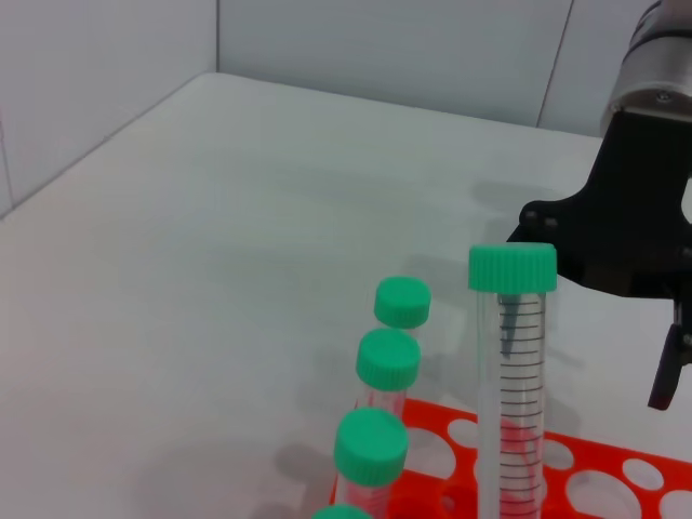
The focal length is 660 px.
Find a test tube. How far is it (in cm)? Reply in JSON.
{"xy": [371, 446], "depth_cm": 18.4}
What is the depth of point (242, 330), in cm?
40.1
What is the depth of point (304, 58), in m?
0.76
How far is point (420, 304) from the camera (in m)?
0.24
